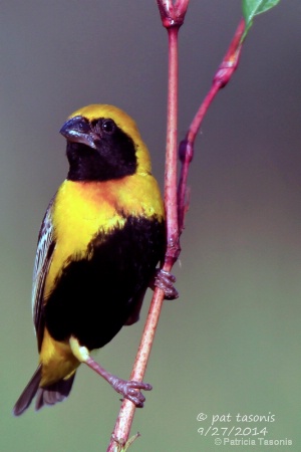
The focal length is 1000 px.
Can you tell how far the thin twig at column 200, row 116 is from the camera (cm)? Leave out the unit. 29.2
does the camera sit more than 90 cm from point column 61, row 305 No
Judging from the image, how far is point column 54, row 334 from the thin twig at column 200, row 116 (cm)? Leave out the unit. 13.4
How much distance separates the camera from point column 54, row 334 (cm)? Leave out the unit. 39.0
Estimate depth: point column 151, row 252. Use cm. Leave out the unit. 35.9
Give me the range from the camera to point column 94, row 144. Use cm. Leave out the unit. 36.1
what's the real distance point column 151, row 252 to point column 61, row 305
Use cm. Leave out the unit. 4.3
